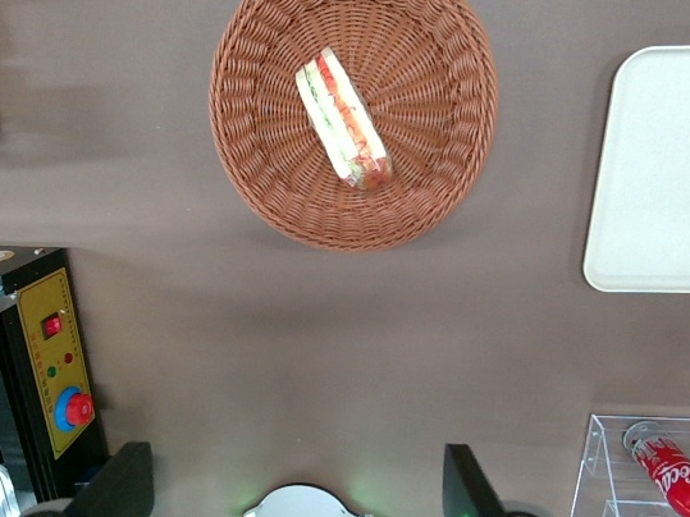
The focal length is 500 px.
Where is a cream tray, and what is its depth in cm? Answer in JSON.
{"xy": [675, 170], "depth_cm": 54.2}
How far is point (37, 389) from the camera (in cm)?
59.1
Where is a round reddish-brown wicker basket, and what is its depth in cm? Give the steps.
Pixel: (259, 170)
Edges: (210, 114), (496, 114)
Size in the image = 496 - 210 = 286 px
Real size ~ 29.1 cm
Distance from the camera = focal length * real size / size in the image = 500 * 29.1 / 286 = 50.9 cm
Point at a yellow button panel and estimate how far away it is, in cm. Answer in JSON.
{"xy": [48, 362], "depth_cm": 60.5}
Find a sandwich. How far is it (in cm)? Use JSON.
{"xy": [342, 119], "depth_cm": 46.9}
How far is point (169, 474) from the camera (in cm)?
76.8
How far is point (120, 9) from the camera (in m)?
0.533
